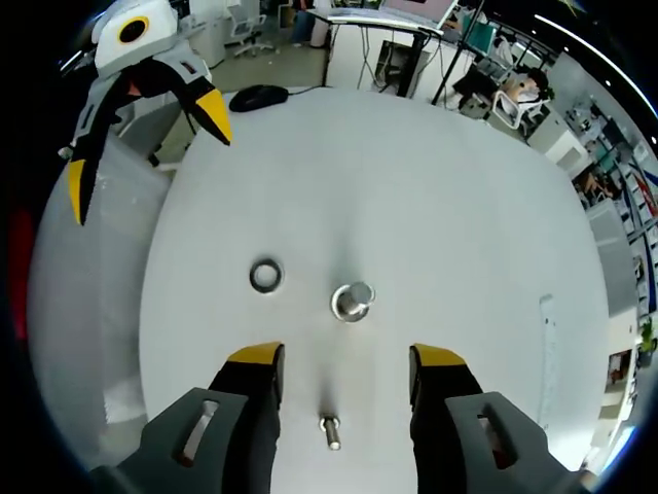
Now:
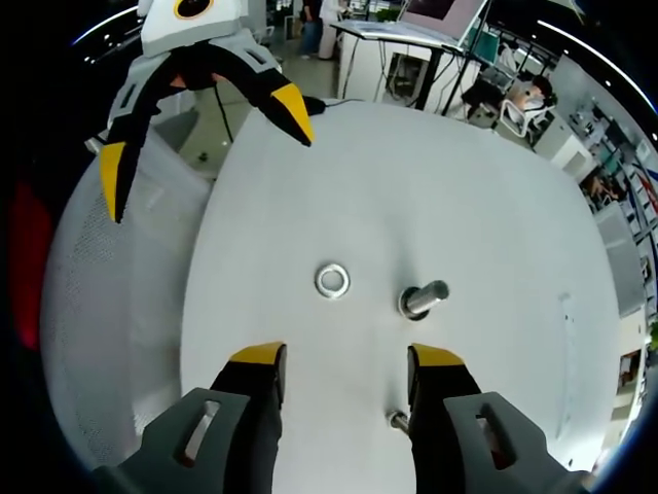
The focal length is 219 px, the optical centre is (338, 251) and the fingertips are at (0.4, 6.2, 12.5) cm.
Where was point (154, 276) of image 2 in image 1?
[119, 272]
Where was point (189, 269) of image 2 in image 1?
[146, 265]
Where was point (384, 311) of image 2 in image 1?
[319, 310]
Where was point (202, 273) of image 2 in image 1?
[157, 268]
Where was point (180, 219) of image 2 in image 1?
[142, 216]
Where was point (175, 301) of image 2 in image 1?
[136, 294]
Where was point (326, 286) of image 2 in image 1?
[260, 282]
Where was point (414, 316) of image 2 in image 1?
[350, 317]
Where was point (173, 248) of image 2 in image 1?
[136, 243]
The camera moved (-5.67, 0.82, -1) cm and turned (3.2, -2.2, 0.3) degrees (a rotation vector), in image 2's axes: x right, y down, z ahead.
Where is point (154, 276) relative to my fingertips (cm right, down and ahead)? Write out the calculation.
In image 1: (119, 272)
Lens distortion: too large to triangulate
Depth by eye ≈ 18.9 cm
Right of the camera ≈ -21.8 cm
Down from the camera ≈ 2.9 cm
From the fingertips = (right, down, depth) - fingertips = (-21.8, 2.9, 18.9) - (0.4, 6.2, 12.5) = (-22.2, -3.3, 6.4) cm
Between the fingers? no
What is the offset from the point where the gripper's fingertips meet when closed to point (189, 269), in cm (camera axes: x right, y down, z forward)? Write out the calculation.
In image 1: (146, 265)
Lens distortion: too large to triangulate
Depth by eye ≈ 21.8 cm
Right of the camera ≈ -17.9 cm
Down from the camera ≈ 2.1 cm
From the fingertips = (right, down, depth) - fingertips = (-17.9, 2.1, 21.8) - (0.4, 6.2, 12.5) = (-18.3, -4.1, 9.3) cm
Between the fingers? no
